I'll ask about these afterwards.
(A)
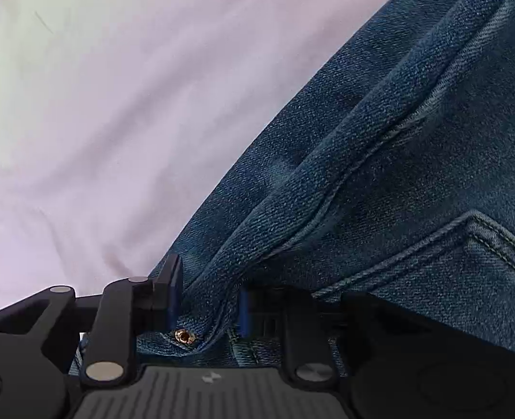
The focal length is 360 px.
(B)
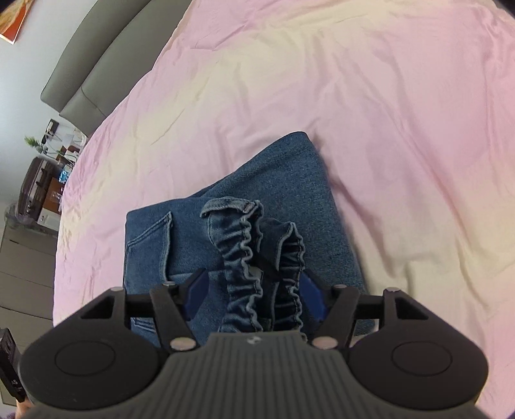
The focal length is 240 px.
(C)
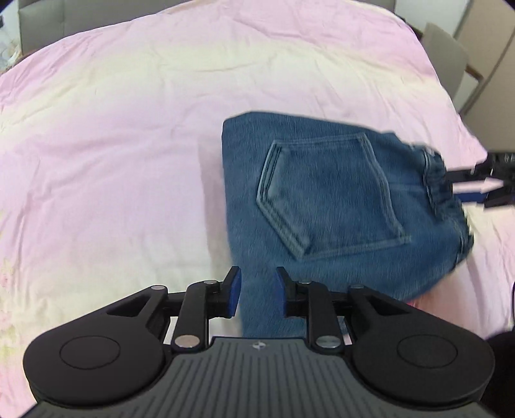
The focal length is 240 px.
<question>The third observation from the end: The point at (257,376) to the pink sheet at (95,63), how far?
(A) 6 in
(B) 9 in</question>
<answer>(B) 9 in</answer>
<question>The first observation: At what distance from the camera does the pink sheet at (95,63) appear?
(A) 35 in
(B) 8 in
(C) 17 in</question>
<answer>(B) 8 in</answer>
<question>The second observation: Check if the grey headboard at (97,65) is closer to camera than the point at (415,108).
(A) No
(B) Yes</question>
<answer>(A) No</answer>
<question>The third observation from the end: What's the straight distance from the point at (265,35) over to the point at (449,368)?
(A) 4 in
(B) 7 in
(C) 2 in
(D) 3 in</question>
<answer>(B) 7 in</answer>
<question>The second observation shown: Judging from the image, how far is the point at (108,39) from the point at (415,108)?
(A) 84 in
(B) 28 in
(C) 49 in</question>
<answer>(C) 49 in</answer>
